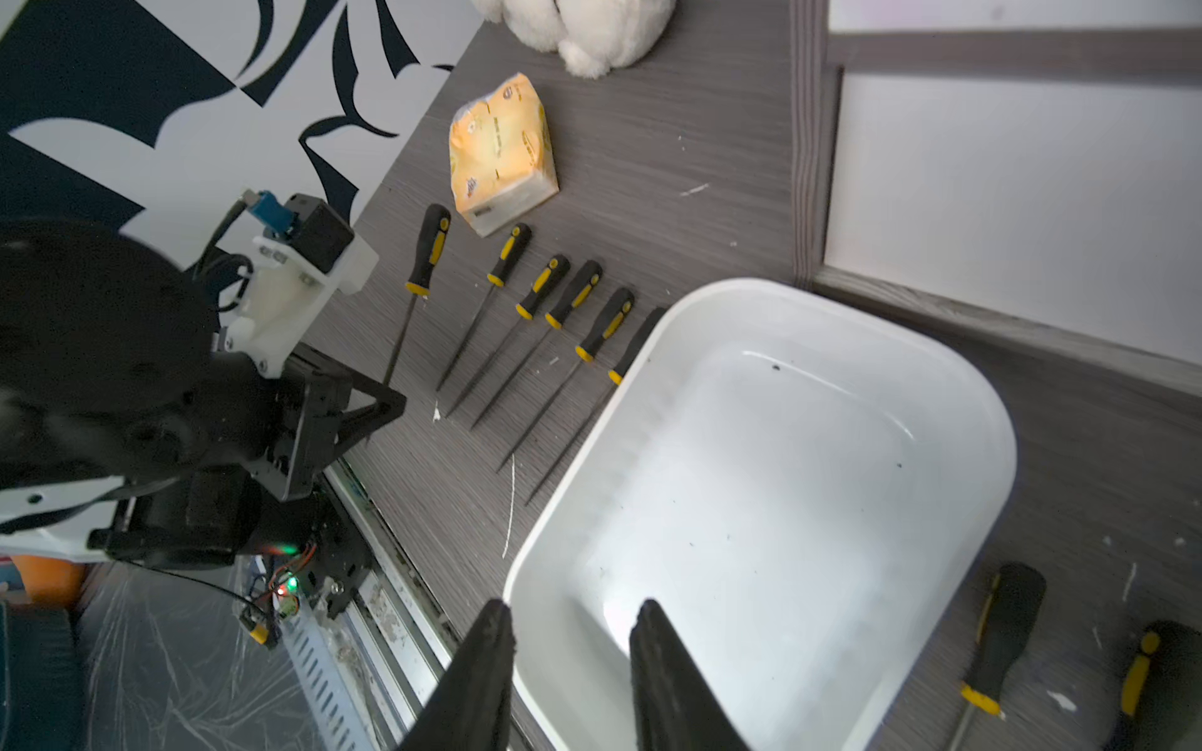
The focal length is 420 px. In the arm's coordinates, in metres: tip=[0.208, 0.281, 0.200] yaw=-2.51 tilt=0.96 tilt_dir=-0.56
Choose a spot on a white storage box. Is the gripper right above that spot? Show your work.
White storage box: at (782, 491)
Spot straight below the gripper: (581, 618)
Gap right in the image ≈ 0.037 m
Gap up in the image ≈ 0.049 m
Image right, in the arm's axes = (cos(yaw), sin(yaw)) = (cos(-2.51), sin(-2.51)) = (-0.807, -0.590)
Image up, in the arm's axes = (-sin(yaw), cos(yaw)) = (0.590, -0.807)
Move = gap right · image right + gap up · image up = 0.037 · (-0.807, -0.590) + 0.049 · (0.590, -0.807) = (-0.001, -0.061) m
Goal = tip + move = (0.208, 0.281) + (-0.001, -0.061) = (0.207, 0.220) m
Length of the move = √((-0.001)² + (-0.061)²) = 0.061 m
Lined up (within 0.02 m)? 0.061 ≥ 0.02, so no
